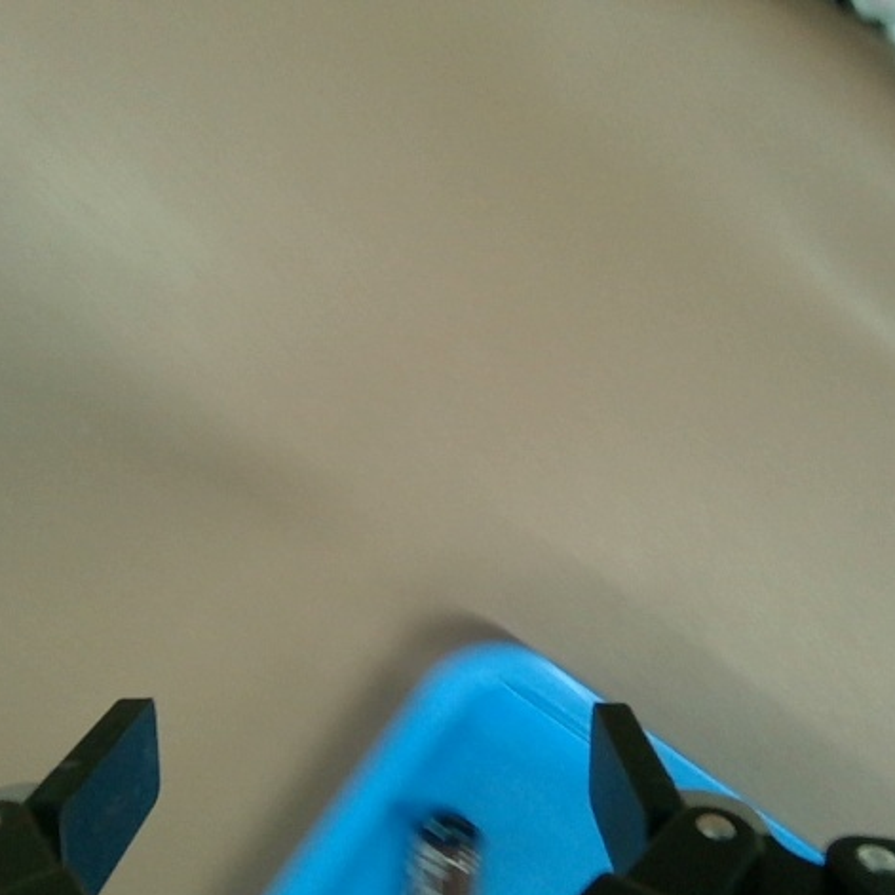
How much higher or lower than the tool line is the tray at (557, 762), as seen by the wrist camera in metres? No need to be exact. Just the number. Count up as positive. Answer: -0.09
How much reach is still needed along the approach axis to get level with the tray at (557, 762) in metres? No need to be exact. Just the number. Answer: 0.16
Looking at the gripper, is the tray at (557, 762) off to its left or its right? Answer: right
